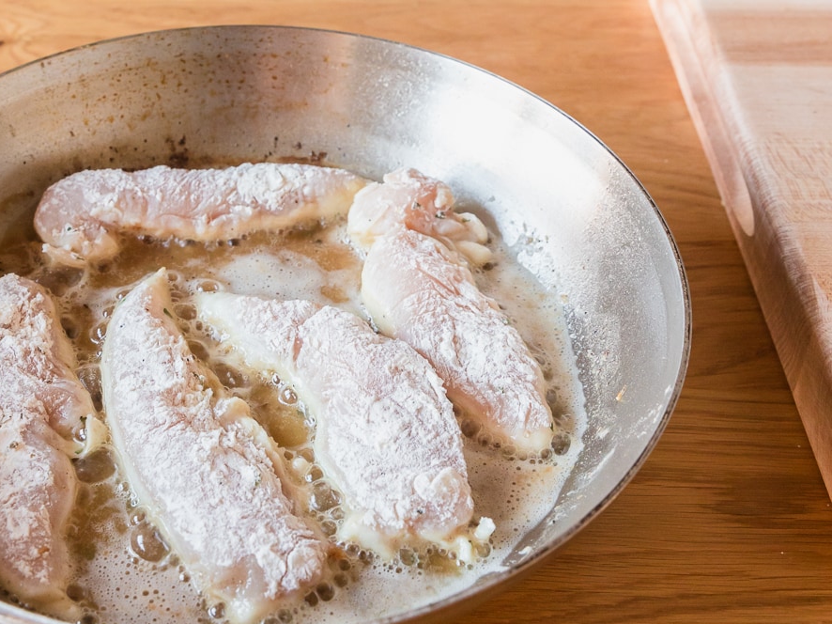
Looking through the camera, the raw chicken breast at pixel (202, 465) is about 36.6 centimetres away.
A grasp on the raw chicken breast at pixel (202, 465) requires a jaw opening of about 4.3 centimetres.
